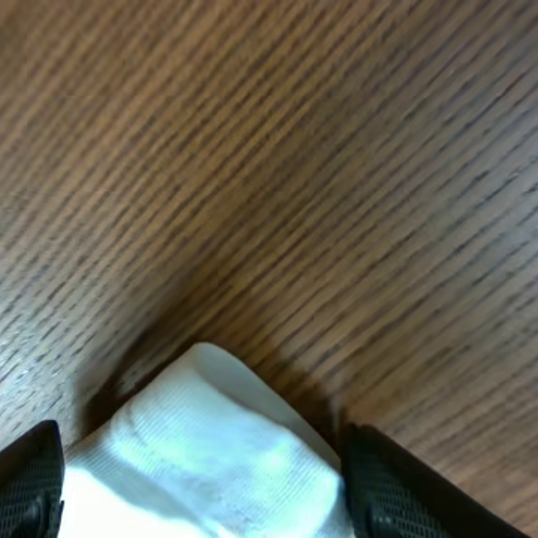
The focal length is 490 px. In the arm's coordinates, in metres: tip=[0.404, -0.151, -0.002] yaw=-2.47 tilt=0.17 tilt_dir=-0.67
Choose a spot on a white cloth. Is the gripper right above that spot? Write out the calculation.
White cloth: at (206, 464)
Where the gripper would land: (212, 445)
Gap right in the picture ~ -0.001 m
Gap up in the picture ~ -0.002 m
Picture right, in the arm's axes = (cos(yaw), sin(yaw)) = (cos(-2.47), sin(-2.47)) = (-0.783, -0.622)
Picture up, in the arm's axes = (-sin(yaw), cos(yaw)) = (0.622, -0.783)
Move = gap right * picture right + gap up * picture up = -0.001 * (-0.783, -0.622) + (-0.002) * (0.622, -0.783) = (0.000, 0.002) m
Goal = tip + move = (0.404, -0.151) + (0.000, 0.002) = (0.404, -0.149) m
Distance to move = sqrt(0.000**2 + 0.002**2) = 0.002 m
Lined up (within 0.02 m)? 0.002 < 0.02, so yes
